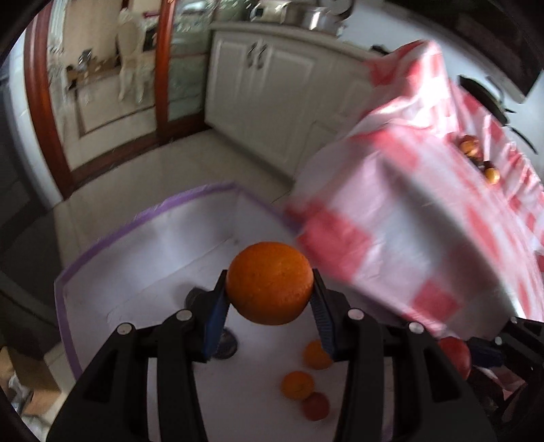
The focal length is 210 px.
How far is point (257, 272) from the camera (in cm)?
9.0
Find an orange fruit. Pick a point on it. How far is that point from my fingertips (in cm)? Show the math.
Where the fingertips would meet: pixel (270, 277), depth ≈ 13.1 cm
Orange fruit: pixel (269, 278), depth ≈ 8.9 cm
Forward = object depth - fingertip depth = 8.9 - 13.1 = -4.2 cm
Right of the fingertips ≈ -0.1 cm
Down from the fingertips ≈ -1.1 cm
Distance = √(forward² + right² + down²) = √((-4.2)² + (-0.1)² + (-1.1)²) = 4.3 cm
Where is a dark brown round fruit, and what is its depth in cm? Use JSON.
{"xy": [318, 399], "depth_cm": 18.2}
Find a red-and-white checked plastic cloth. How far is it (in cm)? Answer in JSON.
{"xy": [397, 215], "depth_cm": 11.7}
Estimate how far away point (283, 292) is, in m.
0.089
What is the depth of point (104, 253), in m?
0.157
